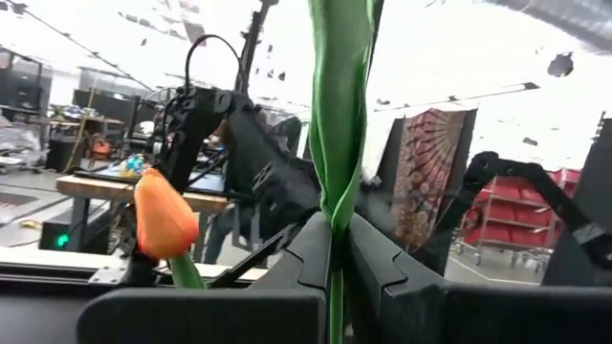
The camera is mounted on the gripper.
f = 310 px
Operator: Give me the range from the camera to point (x=414, y=134).
(a) 1.85 m
(b) 3.12 m
(c) 5.27 m
(d) 1.09 m
Robot: (b) 3.12 m
Operator: distance camera point (x=72, y=157)
(a) 2.35 m
(b) 1.10 m
(c) 5.01 m
Robot: (c) 5.01 m
Operator: What's the camera's distance to point (x=60, y=229)?
(a) 2.69 m
(b) 1.27 m
(c) 1.85 m
(d) 3.91 m
Robot: (c) 1.85 m
Operator: does point (x=119, y=96) sit further than 2 m away from the lens
(a) No
(b) Yes
Robot: (b) Yes
Operator: From the camera, how far is point (x=176, y=51)?
(a) 4.86 m
(b) 8.97 m
Robot: (a) 4.86 m
Operator: Which one's nearer, point (x=249, y=154) or point (x=371, y=271)?
(a) point (x=249, y=154)
(b) point (x=371, y=271)
Robot: (b) point (x=371, y=271)
